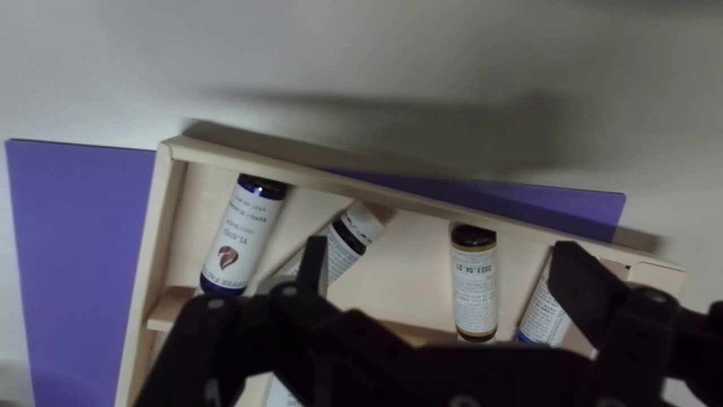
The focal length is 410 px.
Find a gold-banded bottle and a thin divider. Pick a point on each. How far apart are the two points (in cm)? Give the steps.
Gold-banded bottle: at (474, 288), depth ≈ 22.5 cm
Thin divider: at (167, 310), depth ≈ 21.1 cm
Offset in the image plane ≈ 16.0 cm
Depth offset = 22.5 - 21.1 = 1.4 cm
Straight-line distance = √(offset in the image plane² + depth offset²) = √(16.0² + 1.4²) = 16.1 cm
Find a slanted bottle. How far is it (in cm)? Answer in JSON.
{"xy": [343, 254], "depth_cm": 20.7}
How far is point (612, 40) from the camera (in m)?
0.220
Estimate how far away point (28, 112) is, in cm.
19.1
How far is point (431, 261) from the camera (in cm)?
23.9
